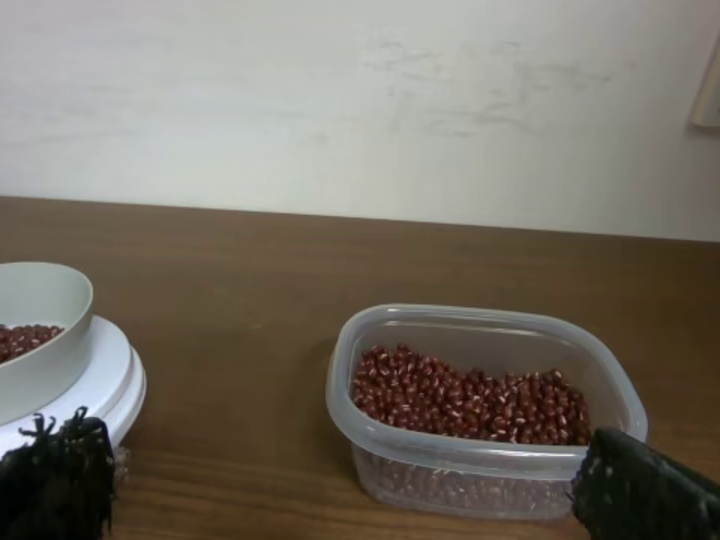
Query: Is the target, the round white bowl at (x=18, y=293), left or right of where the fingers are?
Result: left
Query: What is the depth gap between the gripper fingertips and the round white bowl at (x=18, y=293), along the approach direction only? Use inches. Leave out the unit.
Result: 8.5
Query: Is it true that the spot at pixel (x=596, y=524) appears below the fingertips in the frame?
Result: yes
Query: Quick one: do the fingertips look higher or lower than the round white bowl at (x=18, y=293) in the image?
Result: lower
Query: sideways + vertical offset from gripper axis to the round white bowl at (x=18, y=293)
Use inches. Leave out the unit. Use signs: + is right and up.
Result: (-8.9, -3.1)
